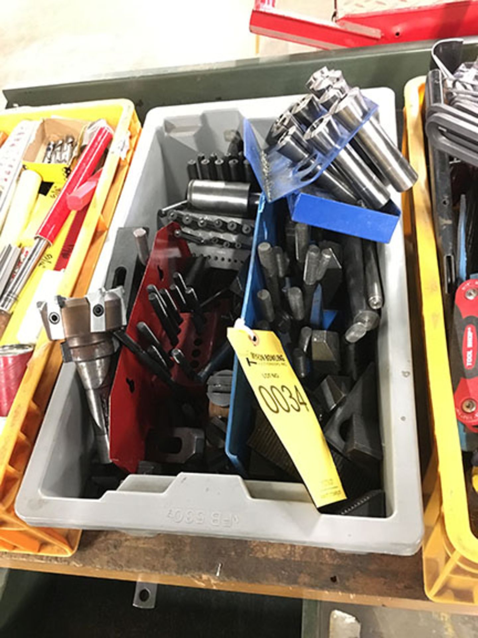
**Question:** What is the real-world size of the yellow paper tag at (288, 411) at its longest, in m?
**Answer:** 0.162

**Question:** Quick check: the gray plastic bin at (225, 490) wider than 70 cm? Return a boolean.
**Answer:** false

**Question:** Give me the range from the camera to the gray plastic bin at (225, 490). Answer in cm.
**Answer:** 59.4

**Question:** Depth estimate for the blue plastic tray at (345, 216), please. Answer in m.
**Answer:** 0.668

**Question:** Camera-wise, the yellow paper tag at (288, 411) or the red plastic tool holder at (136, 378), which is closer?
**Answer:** yellow paper tag

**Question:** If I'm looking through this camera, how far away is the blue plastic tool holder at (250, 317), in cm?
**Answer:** 68.7

